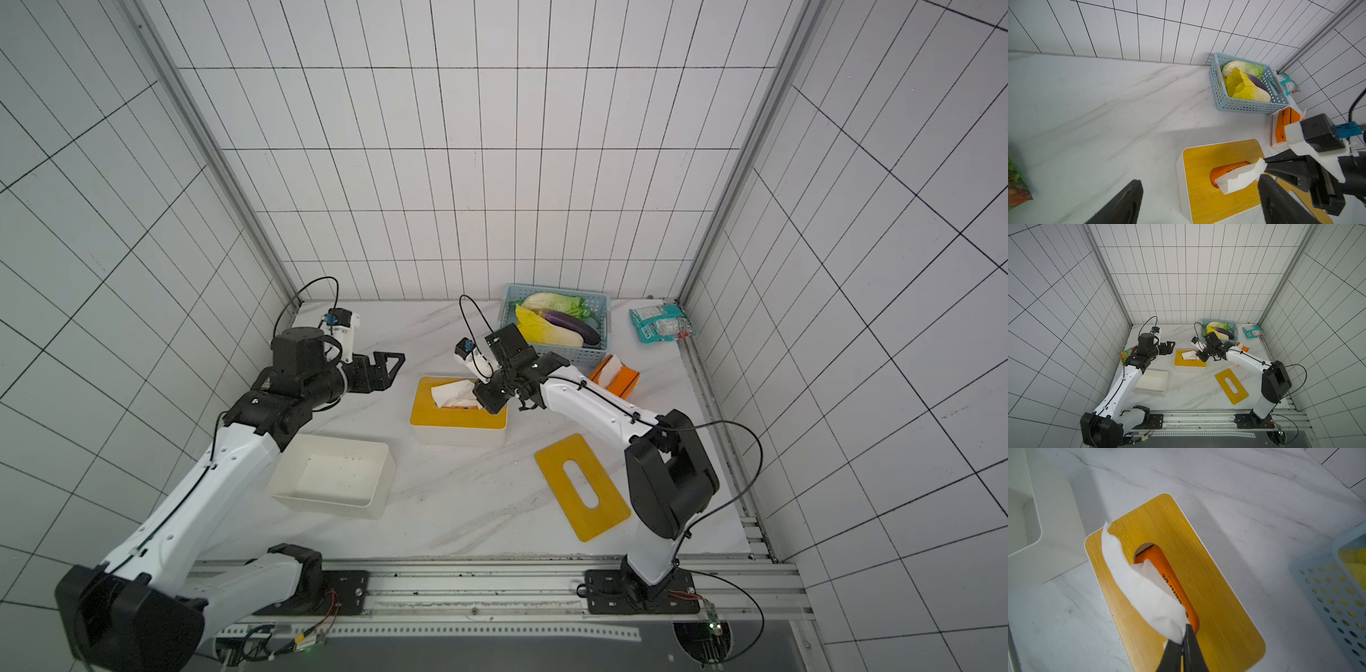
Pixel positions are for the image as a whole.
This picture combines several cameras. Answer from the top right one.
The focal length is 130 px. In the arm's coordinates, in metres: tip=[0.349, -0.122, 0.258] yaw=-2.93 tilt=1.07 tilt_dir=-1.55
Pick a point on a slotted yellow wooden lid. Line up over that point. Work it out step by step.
Slotted yellow wooden lid: at (1211, 186)
Going straight down, the gripper lands at: (1158, 193)
Error right in the image ≈ 0.088 m
Error up in the image ≈ 0.011 m
Image right, in the arm's axes = (cos(yaw), sin(yaw)) = (cos(-2.93), sin(-2.93)) = (-0.978, -0.210)
Image up, in the arm's axes = (-sin(yaw), cos(yaw)) = (0.210, -0.978)
Move = error right × image right + error up × image up = 0.088 × (-0.978, -0.210) + 0.011 × (0.210, -0.978) = (-0.084, -0.029) m
Goal = tip + move = (0.349, -0.122) + (-0.084, -0.029) = (0.265, -0.151) m
Distance to move = √((-0.084)² + (-0.029)²) = 0.089 m
Already lined up (within 0.02 m)? 0.089 ≥ 0.02, so no
